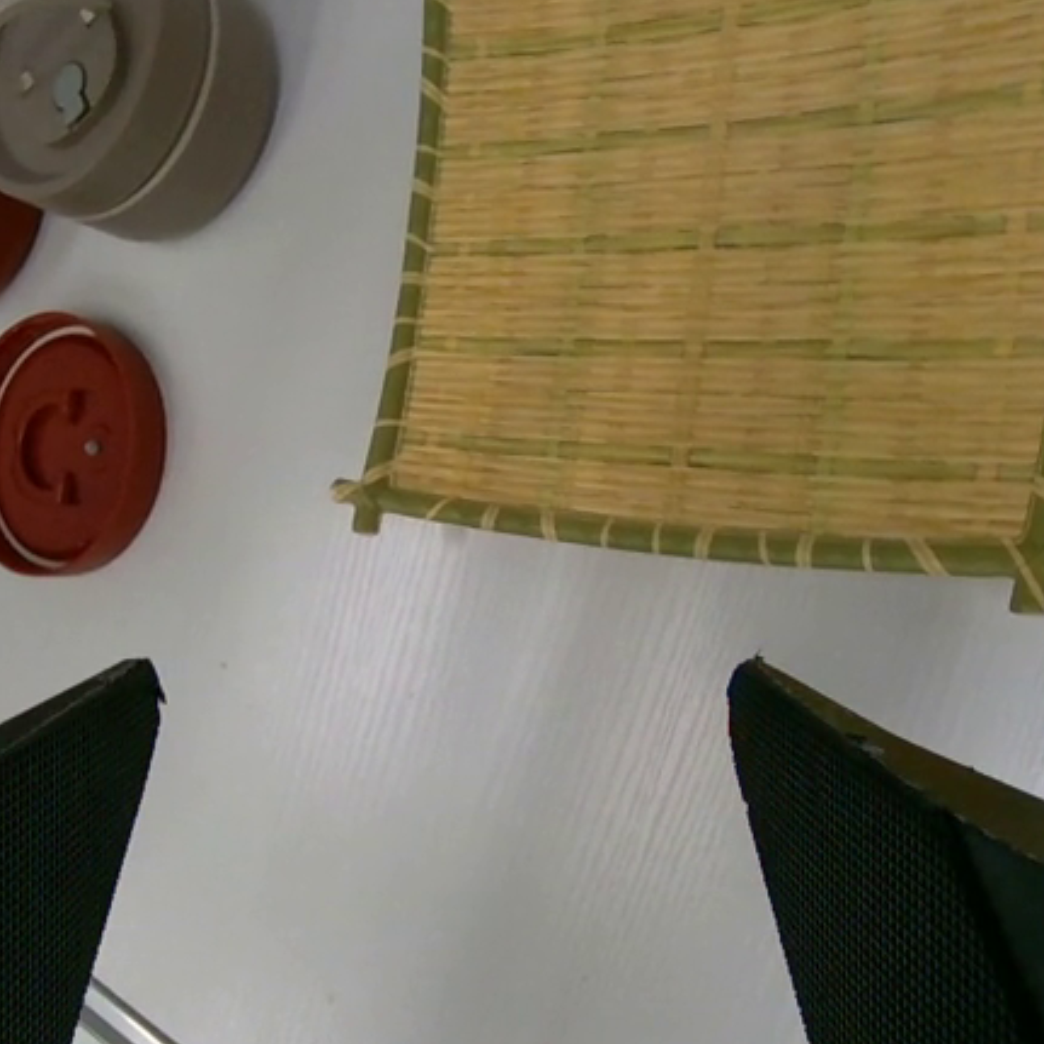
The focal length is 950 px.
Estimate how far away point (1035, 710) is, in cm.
25.0
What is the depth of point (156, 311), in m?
0.408
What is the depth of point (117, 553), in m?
0.409
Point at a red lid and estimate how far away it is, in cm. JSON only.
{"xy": [59, 451], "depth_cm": 42.9}
